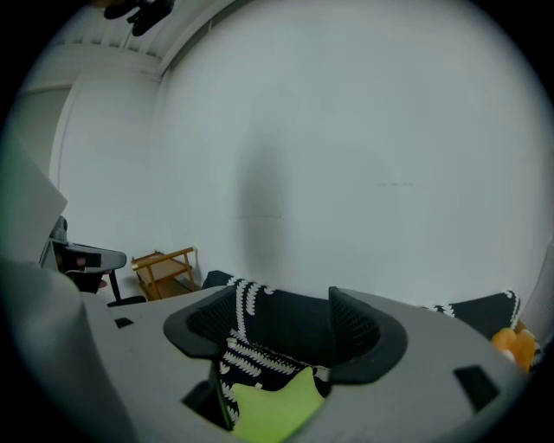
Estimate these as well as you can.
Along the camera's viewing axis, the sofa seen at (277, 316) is 42.9 cm out.
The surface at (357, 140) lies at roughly 27.8 cm from the camera.
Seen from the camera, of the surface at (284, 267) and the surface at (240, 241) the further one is the surface at (240, 241).
